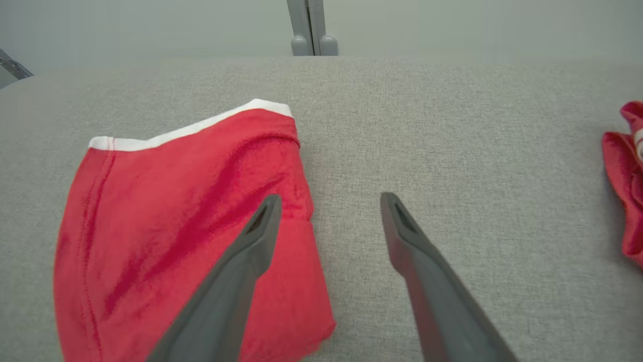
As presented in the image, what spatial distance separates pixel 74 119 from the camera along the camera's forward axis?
0.943 ft

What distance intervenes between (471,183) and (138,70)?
43.2cm

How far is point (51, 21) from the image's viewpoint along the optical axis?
0.63 meters

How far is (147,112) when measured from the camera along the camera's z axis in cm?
27.5

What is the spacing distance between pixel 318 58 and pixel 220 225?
24.3cm

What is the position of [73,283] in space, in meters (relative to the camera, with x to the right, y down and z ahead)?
(-0.142, 0.060, 0.135)

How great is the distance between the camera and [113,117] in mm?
278

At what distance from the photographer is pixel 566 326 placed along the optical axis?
14.1cm

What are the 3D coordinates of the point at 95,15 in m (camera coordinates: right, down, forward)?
(-0.580, -0.421, 0.604)

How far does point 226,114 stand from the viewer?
0.17 meters

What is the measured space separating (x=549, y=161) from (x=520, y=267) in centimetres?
9.8

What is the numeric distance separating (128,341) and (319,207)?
13.9 centimetres

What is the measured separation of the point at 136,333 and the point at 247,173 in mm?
109

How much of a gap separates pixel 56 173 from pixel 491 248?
0.40 meters

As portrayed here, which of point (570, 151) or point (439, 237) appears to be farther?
point (570, 151)

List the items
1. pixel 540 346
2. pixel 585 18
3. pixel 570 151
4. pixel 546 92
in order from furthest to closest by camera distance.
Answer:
pixel 585 18, pixel 546 92, pixel 570 151, pixel 540 346

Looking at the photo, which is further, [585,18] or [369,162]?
[585,18]

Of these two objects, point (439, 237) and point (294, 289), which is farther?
point (439, 237)

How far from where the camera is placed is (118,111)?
28.4 centimetres

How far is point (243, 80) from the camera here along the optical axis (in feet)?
0.97

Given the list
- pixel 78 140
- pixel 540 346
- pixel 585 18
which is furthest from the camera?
pixel 585 18

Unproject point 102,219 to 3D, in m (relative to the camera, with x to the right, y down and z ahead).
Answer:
(-0.135, 0.025, 0.150)

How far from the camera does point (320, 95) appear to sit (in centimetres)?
26.4
